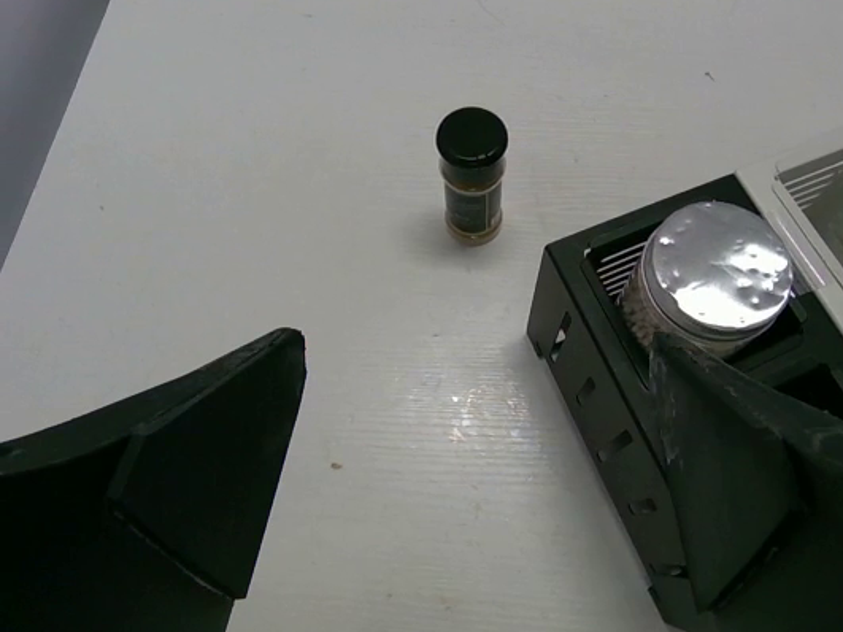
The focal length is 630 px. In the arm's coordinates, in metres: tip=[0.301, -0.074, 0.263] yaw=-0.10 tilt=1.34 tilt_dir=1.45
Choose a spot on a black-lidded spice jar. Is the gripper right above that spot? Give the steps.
Black-lidded spice jar: at (470, 134)
Spot straight below the gripper: (463, 487)
Error right in the image ≈ -0.002 m
Error up in the image ≈ 0.177 m
Image right, in the arm's axes = (cos(yaw), sin(yaw)) = (cos(-0.10), sin(-0.10)) = (0.995, -0.100)
Image up, in the arm's axes = (-sin(yaw), cos(yaw)) = (0.100, 0.995)
Move = error right · image right + error up · image up = -0.002 · (0.995, -0.100) + 0.177 · (0.100, 0.995) = (0.016, 0.176) m
Target = tip + move = (0.301, -0.074) + (0.016, 0.176) = (0.317, 0.102) m
Length of the move = √(0.016² + 0.176²) = 0.177 m
Lined up (within 0.02 m)? 0.177 ≥ 0.02, so no
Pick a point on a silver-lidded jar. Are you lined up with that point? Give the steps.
Silver-lidded jar: at (710, 283)
Spot straight below the gripper: (463, 487)
Error right in the image ≈ 0.092 m
Error up in the image ≈ 0.053 m
Image right, in the arm's axes = (cos(yaw), sin(yaw)) = (cos(-0.10), sin(-0.10)) = (0.995, -0.100)
Image up, in the arm's axes = (-sin(yaw), cos(yaw)) = (0.100, 0.995)
Move = error right · image right + error up · image up = 0.092 · (0.995, -0.100) + 0.053 · (0.100, 0.995) = (0.097, 0.044) m
Target = tip + move = (0.301, -0.074) + (0.097, 0.044) = (0.398, -0.030) m
Length of the move = √(0.097² + 0.044²) = 0.107 m
Lined up (within 0.02 m)? 0.107 ≥ 0.02, so no
